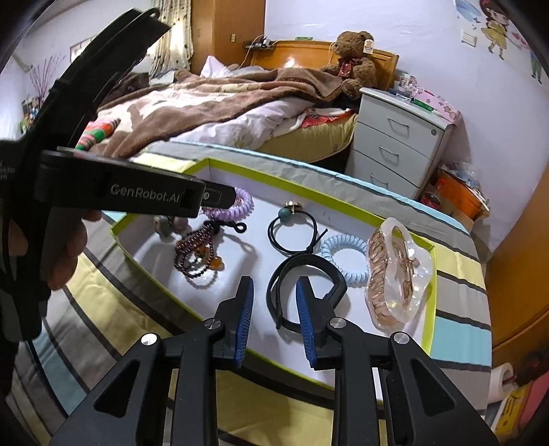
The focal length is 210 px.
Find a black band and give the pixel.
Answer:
(305, 274)

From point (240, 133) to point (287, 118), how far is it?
270 millimetres

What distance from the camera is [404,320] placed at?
0.114 metres

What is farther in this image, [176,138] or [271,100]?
[271,100]

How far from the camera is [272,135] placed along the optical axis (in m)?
0.674

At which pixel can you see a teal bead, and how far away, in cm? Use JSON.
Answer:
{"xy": [284, 215], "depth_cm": 20.7}

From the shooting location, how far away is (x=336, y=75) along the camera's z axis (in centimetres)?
86.8

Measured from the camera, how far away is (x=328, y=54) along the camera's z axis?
105.3cm

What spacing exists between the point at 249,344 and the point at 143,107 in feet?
3.664

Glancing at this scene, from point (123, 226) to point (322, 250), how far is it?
190 mm

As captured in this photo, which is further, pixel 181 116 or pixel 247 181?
pixel 181 116

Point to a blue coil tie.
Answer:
[343, 254]

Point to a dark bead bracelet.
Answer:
(199, 250)

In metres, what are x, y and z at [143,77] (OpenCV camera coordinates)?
(-1.423, -1.681, 1.529)

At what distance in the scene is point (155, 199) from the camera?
0.278ft

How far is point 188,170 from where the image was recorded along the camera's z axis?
0.735 ft

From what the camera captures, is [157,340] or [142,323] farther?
[142,323]

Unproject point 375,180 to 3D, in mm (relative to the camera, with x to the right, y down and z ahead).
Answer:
(477, -232, 884)

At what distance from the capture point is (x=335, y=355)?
65 mm

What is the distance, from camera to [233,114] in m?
0.616

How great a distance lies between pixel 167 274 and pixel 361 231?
185mm
